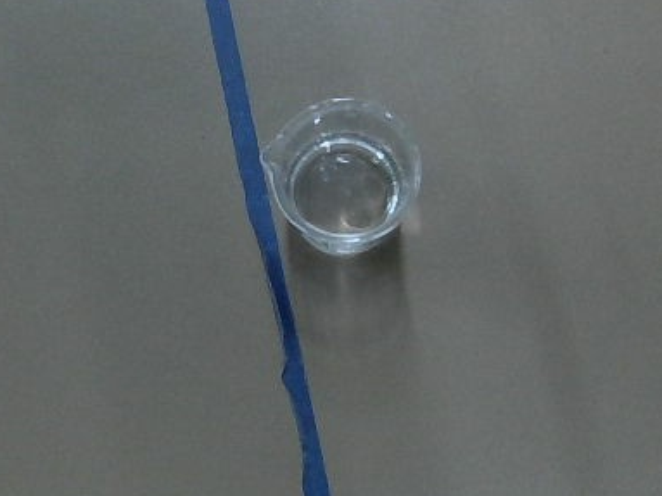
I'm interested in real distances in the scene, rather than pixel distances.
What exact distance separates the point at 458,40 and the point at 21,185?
19.0 centimetres

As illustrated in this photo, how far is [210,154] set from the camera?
325mm

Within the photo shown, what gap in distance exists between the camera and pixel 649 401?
1.034ft

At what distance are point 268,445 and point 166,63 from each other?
0.529 feet

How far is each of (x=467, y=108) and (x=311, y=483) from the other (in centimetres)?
16.1

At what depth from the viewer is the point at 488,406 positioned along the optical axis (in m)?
0.315

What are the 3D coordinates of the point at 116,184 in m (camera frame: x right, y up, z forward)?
(-0.088, 0.026, 0.324)

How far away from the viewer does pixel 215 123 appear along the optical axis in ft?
1.070

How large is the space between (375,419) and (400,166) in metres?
0.100

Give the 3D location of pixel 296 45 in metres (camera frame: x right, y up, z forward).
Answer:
(-0.014, 0.084, 0.329)

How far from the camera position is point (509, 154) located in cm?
32.4

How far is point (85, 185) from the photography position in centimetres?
32.4

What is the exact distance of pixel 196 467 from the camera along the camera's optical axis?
1.029ft

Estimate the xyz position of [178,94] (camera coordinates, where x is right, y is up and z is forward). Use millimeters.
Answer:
(-63, 64, 327)

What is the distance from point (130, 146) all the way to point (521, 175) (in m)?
0.159

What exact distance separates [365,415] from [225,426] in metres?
0.055

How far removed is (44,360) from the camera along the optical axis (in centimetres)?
31.8

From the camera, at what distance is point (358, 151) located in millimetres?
322
